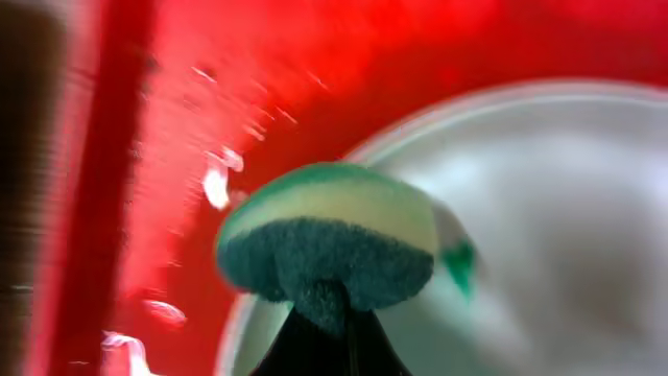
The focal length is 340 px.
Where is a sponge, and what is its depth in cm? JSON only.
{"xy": [332, 230], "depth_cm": 7.6}
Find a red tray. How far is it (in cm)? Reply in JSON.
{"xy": [235, 89], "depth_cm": 10.8}
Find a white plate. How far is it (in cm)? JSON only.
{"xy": [539, 156], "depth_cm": 10.1}
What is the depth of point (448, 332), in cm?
9.9
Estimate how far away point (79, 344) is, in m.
0.111
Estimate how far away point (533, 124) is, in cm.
10.0
